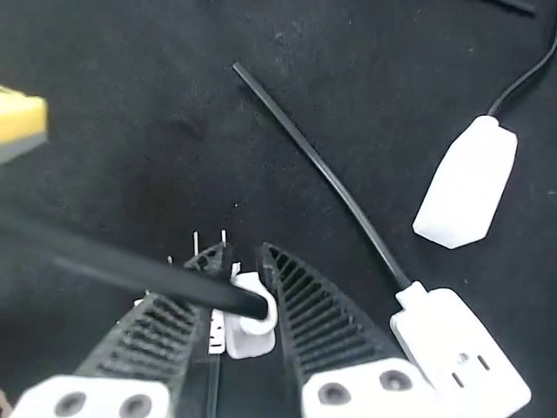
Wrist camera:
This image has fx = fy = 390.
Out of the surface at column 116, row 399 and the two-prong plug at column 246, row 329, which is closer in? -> the surface at column 116, row 399
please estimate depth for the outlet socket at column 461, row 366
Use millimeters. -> ~147 mm
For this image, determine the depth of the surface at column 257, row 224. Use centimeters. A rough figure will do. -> ~18 cm
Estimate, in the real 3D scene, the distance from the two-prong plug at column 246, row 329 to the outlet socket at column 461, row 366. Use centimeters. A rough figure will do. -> ~9 cm
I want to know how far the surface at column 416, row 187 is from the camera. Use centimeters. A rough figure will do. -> ~18 cm
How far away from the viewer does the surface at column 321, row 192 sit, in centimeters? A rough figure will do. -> ~19 cm
